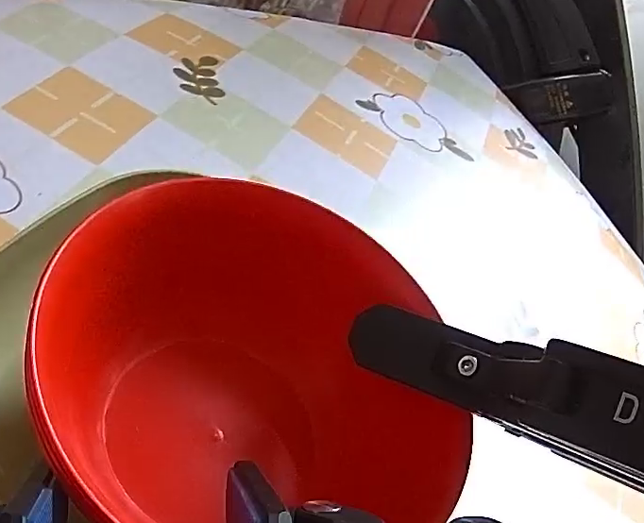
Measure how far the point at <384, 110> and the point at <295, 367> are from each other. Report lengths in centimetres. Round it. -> 29 cm.
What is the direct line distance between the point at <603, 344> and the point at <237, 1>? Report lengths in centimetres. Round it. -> 44 cm.
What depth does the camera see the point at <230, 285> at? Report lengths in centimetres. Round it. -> 21 cm.
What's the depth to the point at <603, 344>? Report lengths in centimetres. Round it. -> 42 cm.
